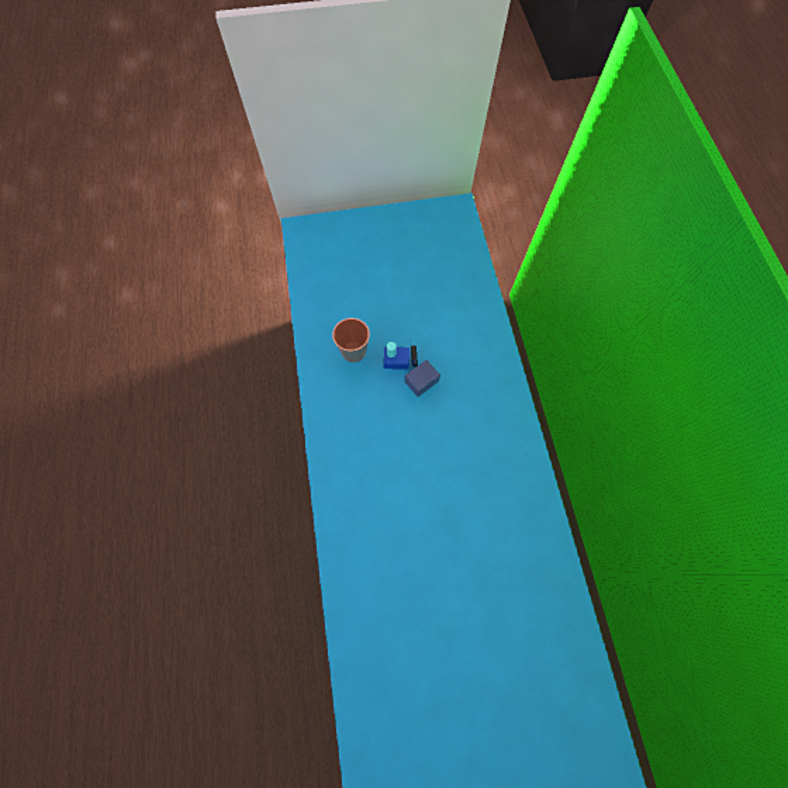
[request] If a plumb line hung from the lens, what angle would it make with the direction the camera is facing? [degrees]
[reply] 21°.
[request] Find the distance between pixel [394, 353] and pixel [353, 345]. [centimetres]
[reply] 11.6 cm.
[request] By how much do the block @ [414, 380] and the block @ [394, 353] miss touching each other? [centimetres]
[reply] 1.9 cm.
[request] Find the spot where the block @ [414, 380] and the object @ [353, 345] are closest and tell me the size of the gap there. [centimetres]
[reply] 11.0 cm.
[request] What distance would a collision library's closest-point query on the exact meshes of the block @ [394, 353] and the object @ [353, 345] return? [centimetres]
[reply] 4.0 cm.
